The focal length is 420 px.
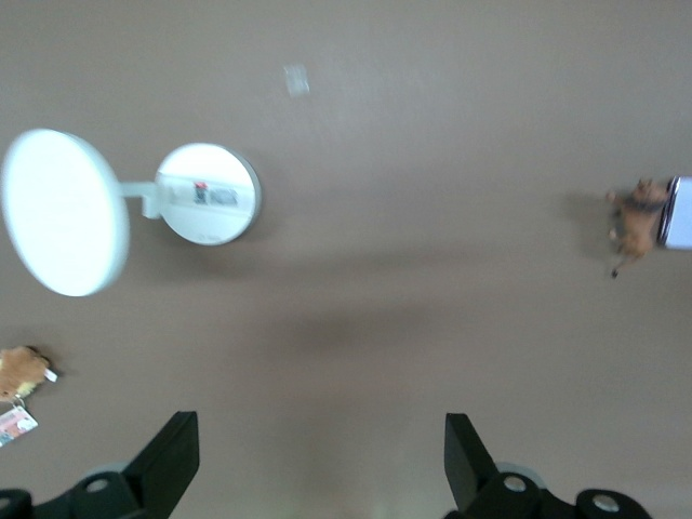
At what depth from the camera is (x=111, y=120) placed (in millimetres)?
506

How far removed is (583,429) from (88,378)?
2.344ft

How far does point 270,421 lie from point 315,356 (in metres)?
0.121

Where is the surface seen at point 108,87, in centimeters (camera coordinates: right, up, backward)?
(-28.9, 21.2, -49.8)

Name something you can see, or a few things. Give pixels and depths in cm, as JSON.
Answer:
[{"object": "lion statue", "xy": [634, 222], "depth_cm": 50.5}]

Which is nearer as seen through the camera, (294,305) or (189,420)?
(189,420)

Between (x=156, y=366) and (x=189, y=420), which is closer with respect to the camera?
(x=189, y=420)

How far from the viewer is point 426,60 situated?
0.493m

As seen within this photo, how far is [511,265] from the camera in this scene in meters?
0.551

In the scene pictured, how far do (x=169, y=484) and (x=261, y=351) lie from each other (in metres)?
0.457

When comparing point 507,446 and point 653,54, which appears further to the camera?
point 507,446

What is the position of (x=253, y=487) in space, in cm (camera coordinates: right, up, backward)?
(-14.4, -33.6, -62.7)

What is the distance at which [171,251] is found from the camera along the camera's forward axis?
544mm

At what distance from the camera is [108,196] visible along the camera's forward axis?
10.64 inches

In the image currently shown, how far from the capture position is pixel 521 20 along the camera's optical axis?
483 mm

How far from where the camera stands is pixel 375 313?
0.564m

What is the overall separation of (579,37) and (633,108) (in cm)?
11.0

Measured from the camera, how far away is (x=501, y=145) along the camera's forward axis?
0.516 m
